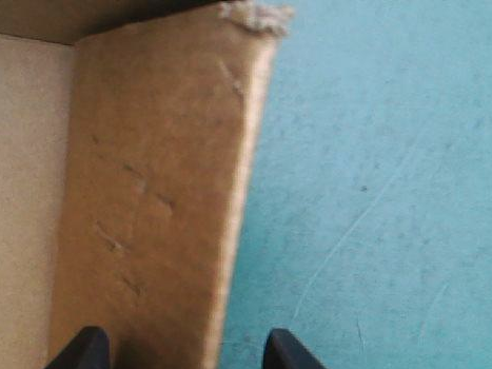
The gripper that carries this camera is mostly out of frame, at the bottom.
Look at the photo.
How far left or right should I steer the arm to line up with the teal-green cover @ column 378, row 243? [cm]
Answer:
Right 7.2 centimeters.
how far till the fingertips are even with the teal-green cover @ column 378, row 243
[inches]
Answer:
3.0 inches.
